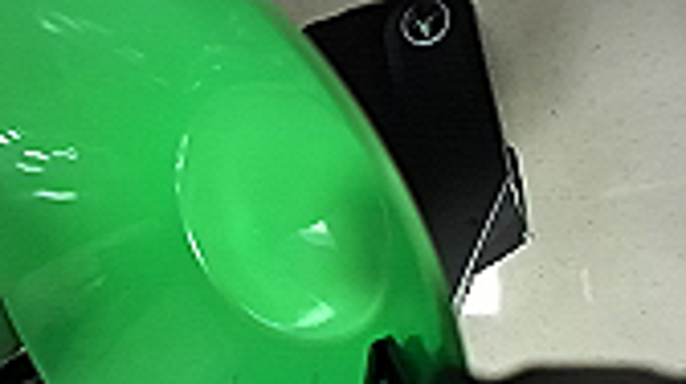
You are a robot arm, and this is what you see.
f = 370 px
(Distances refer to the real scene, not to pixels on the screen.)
- How far is it from the point at (38, 116) over to the point at (116, 341)?
- 0.104 metres
- How far away from the viewer does the point at (38, 116) sit?
- 0.148 metres
- How far off is the point at (42, 296) from whoever took this picture?
- 0.170 metres
